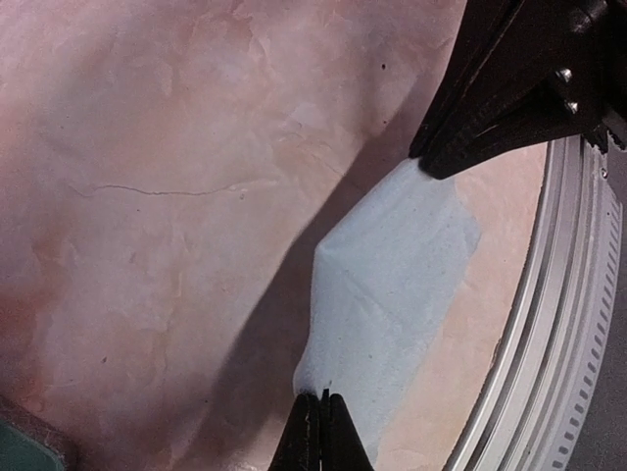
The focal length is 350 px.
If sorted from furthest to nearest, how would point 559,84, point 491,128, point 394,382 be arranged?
1. point 394,382
2. point 491,128
3. point 559,84

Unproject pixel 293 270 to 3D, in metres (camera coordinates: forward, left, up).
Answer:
(0.133, 0.008, -0.013)

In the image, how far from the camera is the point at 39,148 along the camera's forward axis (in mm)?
106

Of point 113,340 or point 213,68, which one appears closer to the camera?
point 113,340

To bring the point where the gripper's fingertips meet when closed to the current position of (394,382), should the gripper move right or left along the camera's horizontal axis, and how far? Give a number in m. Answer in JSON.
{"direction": "right", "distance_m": 0.032}

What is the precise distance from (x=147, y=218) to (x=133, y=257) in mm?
15

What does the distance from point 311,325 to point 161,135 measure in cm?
9.4

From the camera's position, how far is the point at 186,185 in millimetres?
125

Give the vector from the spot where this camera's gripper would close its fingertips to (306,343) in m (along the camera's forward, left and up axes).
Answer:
(0.035, 0.004, 0.009)

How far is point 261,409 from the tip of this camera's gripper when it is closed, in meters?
0.036

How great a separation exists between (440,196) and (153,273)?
4.97 inches

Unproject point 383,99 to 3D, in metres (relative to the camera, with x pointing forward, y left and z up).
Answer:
(0.163, -0.035, 0.069)

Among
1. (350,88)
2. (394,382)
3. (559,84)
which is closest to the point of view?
(559,84)

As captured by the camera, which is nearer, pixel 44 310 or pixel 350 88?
pixel 44 310

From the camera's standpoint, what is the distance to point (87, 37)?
11.8 centimetres

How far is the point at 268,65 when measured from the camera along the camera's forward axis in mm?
145

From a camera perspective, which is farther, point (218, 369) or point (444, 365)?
point (444, 365)

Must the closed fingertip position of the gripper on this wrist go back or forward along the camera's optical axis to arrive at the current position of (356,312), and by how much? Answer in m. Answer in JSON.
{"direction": "forward", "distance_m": 0.037}

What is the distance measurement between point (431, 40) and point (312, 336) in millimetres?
188

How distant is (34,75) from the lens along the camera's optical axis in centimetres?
10.7

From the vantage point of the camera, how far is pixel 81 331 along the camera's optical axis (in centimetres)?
10.2

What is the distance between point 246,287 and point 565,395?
22.1 centimetres

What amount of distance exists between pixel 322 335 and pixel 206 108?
10.2 centimetres

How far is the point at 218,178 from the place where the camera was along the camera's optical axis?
0.129 m

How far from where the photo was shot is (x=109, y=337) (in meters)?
0.106

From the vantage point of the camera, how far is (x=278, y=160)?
139mm

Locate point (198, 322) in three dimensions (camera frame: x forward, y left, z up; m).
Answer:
(0.118, 0.042, -0.031)
